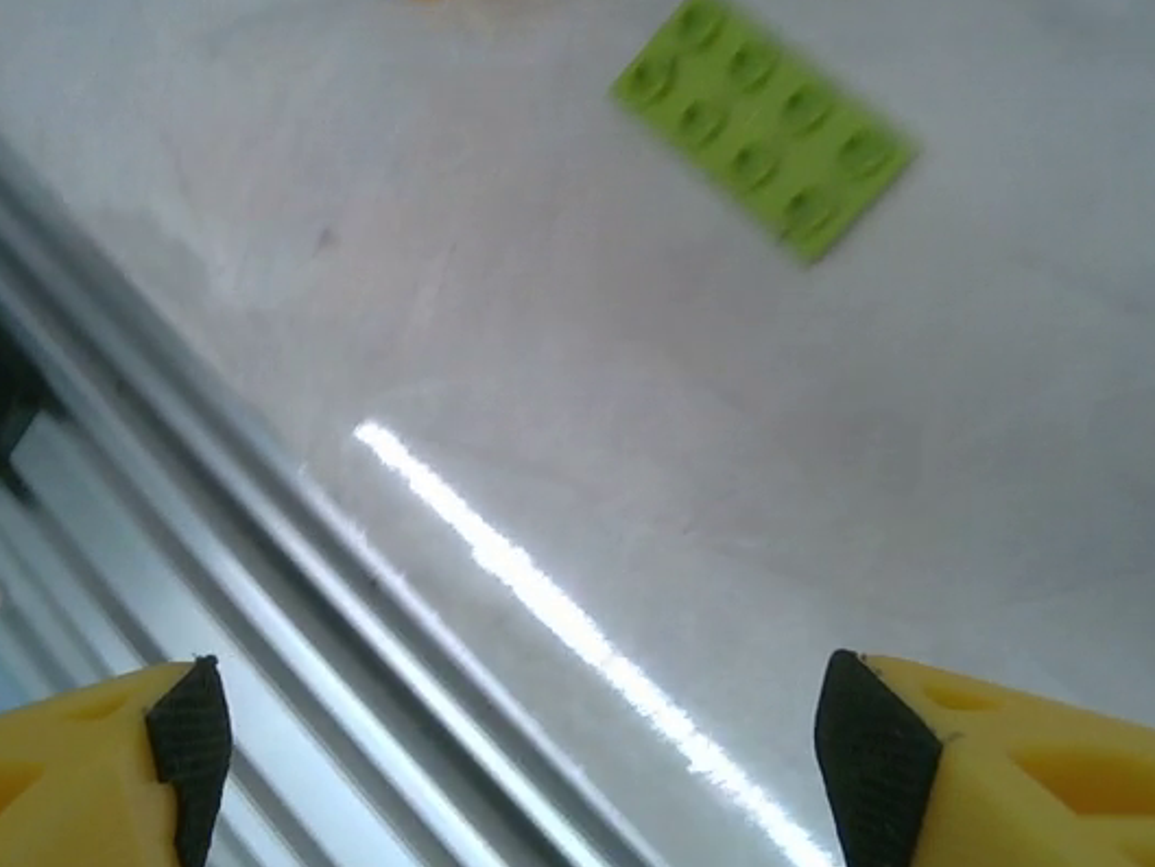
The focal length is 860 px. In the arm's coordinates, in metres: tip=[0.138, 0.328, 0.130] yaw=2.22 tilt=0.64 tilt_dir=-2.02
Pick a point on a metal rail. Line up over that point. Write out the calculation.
Metal rail: at (394, 780)
Where the gripper would land: (679, 577)
Offset right in the image ~ -0.077 m
Offset up in the image ~ -0.057 m
Image right, in the arm's axes = (cos(yaw), sin(yaw)) = (cos(2.22), sin(2.22)) = (-0.605, 0.797)
Image up, in the arm's axes = (-sin(yaw), cos(yaw)) = (-0.797, -0.605)
Move = offset right * image right + offset up * image up = -0.077 * (-0.605, 0.797) + (-0.057) * (-0.797, -0.605) = (0.092, -0.027) m
Goal = tip + move = (0.138, 0.328) + (0.092, -0.027) = (0.230, 0.301) m
Length of the move = sqrt(0.092**2 + (-0.027)**2) = 0.096 m
Lined up already (within 0.02 m)? 0.096 >= 0.02, so no
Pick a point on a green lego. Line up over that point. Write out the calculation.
Green lego: at (806, 158)
Where the gripper would land: (679, 577)
Offset right in the image ~ 0.033 m
Offset up in the image ~ 0.093 m
Image right, in the arm's axes = (cos(yaw), sin(yaw)) = (cos(2.22), sin(2.22)) = (-0.605, 0.797)
Image up, in the arm's axes = (-sin(yaw), cos(yaw)) = (-0.797, -0.605)
Move = offset right * image right + offset up * image up = 0.033 * (-0.605, 0.797) + 0.093 * (-0.797, -0.605) = (-0.094, -0.030) m
Goal = tip + move = (0.138, 0.328) + (-0.094, -0.030) = (0.044, 0.298) m
Length of the move = sqrt((-0.094)**2 + (-0.030)**2) = 0.099 m
Lined up already (within 0.02 m)? 0.099 >= 0.02, so no
